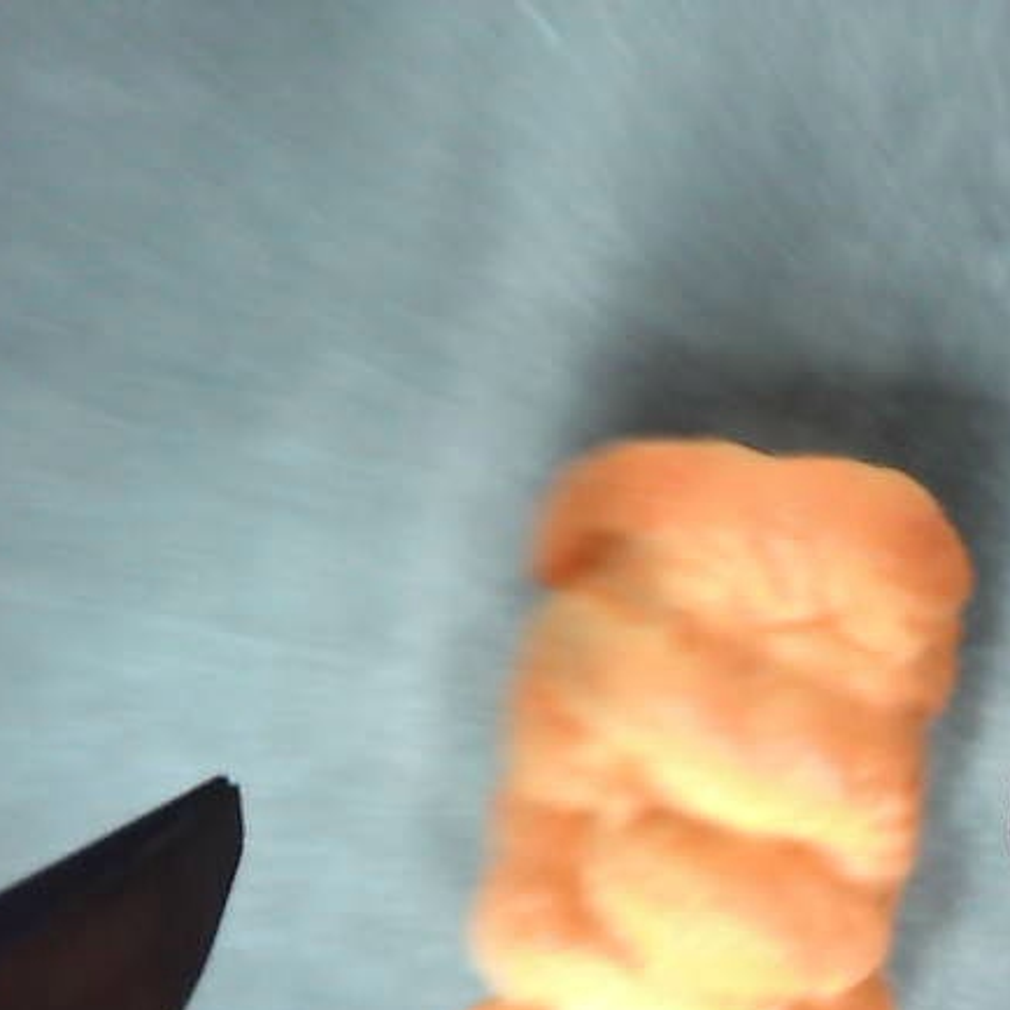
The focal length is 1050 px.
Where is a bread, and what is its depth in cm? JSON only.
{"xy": [713, 780], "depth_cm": 12.3}
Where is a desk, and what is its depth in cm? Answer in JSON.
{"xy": [145, 350], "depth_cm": 18.4}
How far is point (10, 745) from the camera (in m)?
0.199
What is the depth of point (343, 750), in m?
0.183
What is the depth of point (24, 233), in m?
0.188
